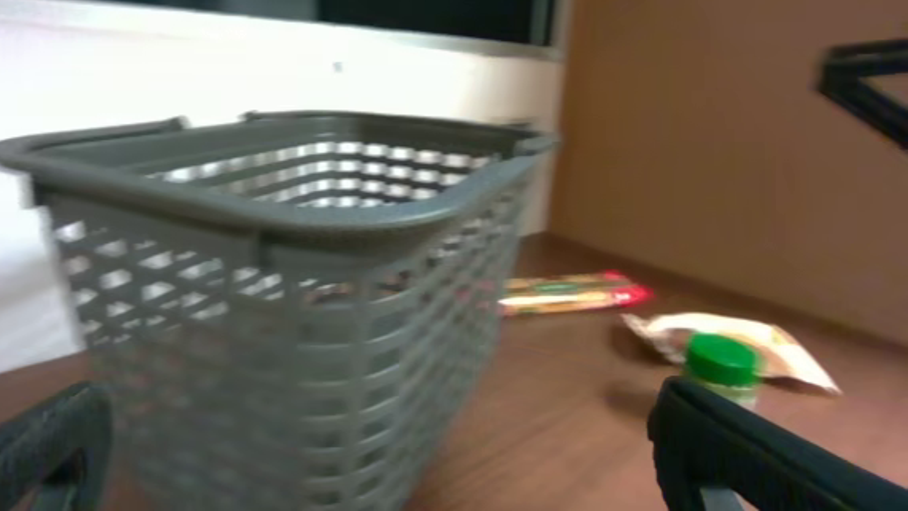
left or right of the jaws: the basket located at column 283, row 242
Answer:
left
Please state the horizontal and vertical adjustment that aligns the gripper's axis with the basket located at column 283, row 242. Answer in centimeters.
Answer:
left by 4.8 cm, then down by 3.0 cm
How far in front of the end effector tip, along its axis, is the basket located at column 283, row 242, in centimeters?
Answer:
about 12.1 cm
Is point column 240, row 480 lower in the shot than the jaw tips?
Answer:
yes
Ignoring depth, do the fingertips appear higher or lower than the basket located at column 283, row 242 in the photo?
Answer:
lower
